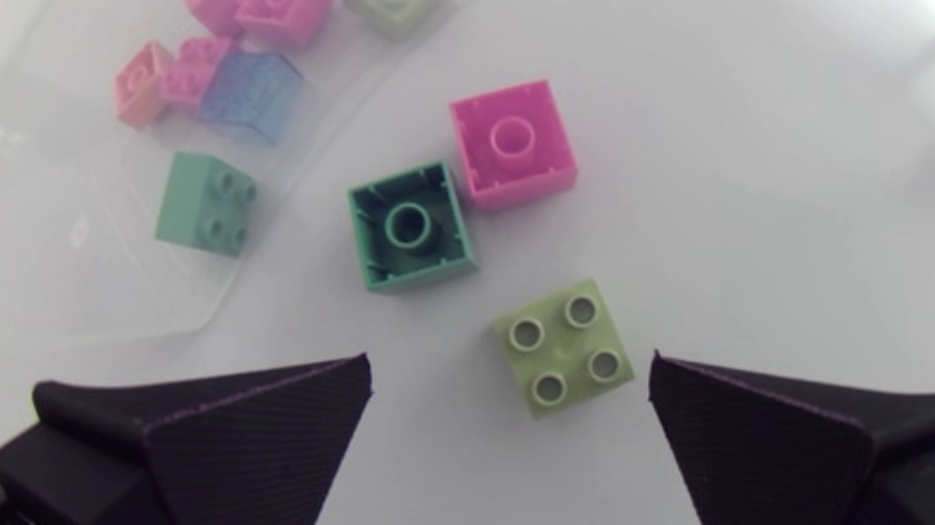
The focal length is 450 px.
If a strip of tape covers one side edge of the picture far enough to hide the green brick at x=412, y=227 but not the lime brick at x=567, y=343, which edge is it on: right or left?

left

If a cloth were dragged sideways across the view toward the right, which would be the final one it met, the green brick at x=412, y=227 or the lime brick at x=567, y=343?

the lime brick

